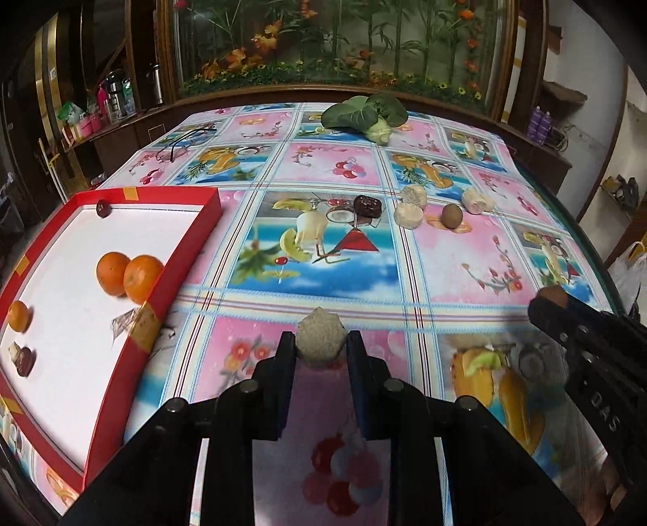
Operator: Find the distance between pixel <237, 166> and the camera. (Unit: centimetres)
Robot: 29.0 centimetres, roughly.
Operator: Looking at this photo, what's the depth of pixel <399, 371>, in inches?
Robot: 5.2 inches, roughly.
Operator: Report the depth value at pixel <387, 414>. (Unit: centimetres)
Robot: Roughly 6.5 centimetres from the viewpoint.
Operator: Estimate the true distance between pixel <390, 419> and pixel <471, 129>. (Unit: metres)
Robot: They're about 0.600 metres apart.
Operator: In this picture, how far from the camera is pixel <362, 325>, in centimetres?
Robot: Looks like 15.2 centimetres.
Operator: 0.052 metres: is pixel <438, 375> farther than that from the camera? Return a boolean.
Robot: True
